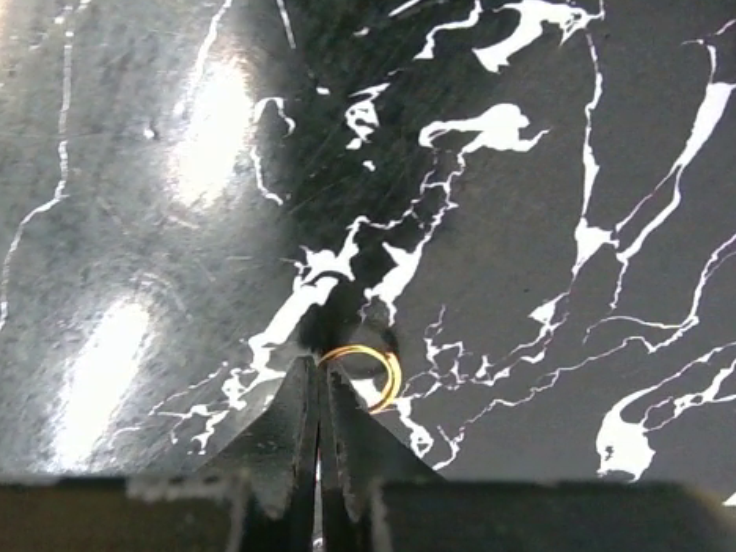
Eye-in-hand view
Which of the two, the spot at (599, 348) or the spot at (164, 213), is further from the camera? Answer in a sentence.
Of the spot at (599, 348) and the spot at (164, 213), the one sitting further away is the spot at (599, 348).
Which of the two, the spot at (699, 431) or the spot at (349, 404), is further from the camera? Answer in a sentence.
Of the spot at (699, 431) and the spot at (349, 404), the one sitting further away is the spot at (699, 431).
Depth to the spot at (10, 296), please. Answer in a sentence.
As far as I can tell, the spot at (10, 296) is 14.2 centimetres from the camera.
How far does the spot at (642, 293) lie from the point of view of this shot? Answer in a sentence.
The camera's distance to the spot at (642, 293) comes out to 14.5 centimetres.
How far are the spot at (349, 404) and the spot at (10, 296) from each other? Answer in a sentence.
Going straight from the spot at (349, 404) to the spot at (10, 296) covers 9.1 centimetres.
From where this photo was taken, how far away is the spot at (310, 268)? Answer in a sentence.
The spot at (310, 268) lies at roughly 13.9 centimetres from the camera.
What's the 3D distance the spot at (599, 348) to the spot at (642, 293)? Answer in a sentence.
Taking depth into account, the spot at (599, 348) and the spot at (642, 293) are 1.8 centimetres apart.
